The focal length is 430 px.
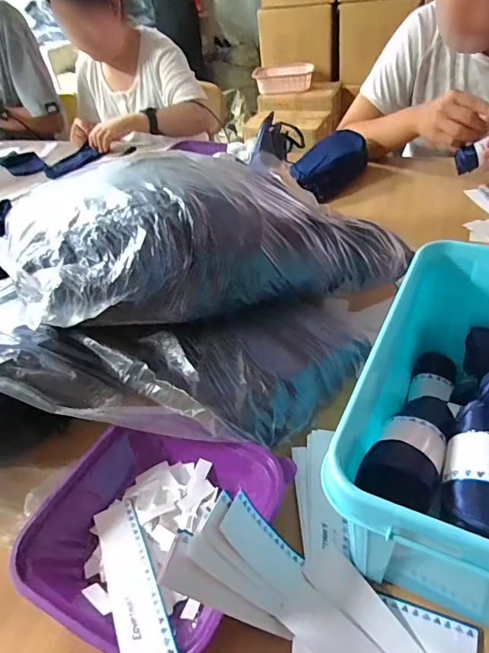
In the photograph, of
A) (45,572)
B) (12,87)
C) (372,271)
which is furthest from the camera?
(12,87)

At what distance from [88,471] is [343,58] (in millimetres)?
2624

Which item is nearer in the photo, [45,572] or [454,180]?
[45,572]

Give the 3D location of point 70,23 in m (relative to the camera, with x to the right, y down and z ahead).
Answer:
(-0.430, -0.751, 1.124)

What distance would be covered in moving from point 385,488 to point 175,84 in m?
1.250

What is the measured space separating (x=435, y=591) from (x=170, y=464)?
25.8 centimetres

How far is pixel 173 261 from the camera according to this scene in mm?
407

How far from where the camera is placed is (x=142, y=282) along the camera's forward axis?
1.311 feet

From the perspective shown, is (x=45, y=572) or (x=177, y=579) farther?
(x=45, y=572)

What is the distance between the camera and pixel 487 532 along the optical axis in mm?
239

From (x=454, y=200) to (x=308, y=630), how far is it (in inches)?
29.14

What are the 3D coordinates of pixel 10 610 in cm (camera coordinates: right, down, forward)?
(-19.1, 23.3, 35.7)

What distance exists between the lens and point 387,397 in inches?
13.71

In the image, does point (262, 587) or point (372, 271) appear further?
point (372, 271)

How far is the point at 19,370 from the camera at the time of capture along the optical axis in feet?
1.403

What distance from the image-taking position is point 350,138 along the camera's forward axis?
0.860 m

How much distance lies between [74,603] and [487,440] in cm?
33.6

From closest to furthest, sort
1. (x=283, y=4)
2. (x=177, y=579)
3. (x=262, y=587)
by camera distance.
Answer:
(x=177, y=579) → (x=262, y=587) → (x=283, y=4)

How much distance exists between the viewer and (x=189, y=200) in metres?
0.417

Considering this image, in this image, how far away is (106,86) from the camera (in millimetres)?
1309

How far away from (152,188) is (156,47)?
3.236 feet

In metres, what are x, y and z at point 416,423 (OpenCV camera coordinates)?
(0.122, 0.069, 0.296)

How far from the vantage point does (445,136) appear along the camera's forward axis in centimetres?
74.4
